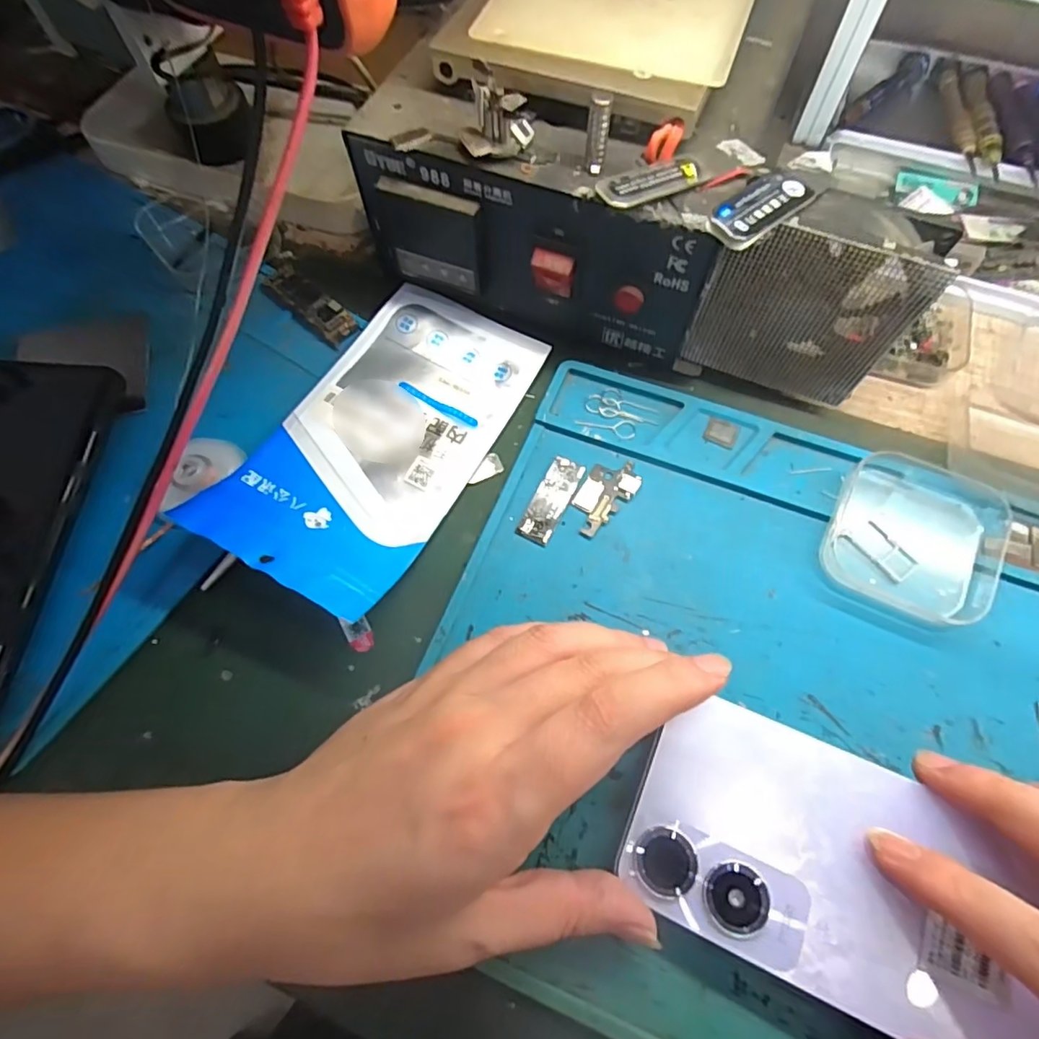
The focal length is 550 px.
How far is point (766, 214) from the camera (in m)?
0.20
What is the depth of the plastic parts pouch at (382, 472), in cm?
25.2
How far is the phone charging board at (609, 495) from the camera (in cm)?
25.2
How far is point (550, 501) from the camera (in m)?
0.25
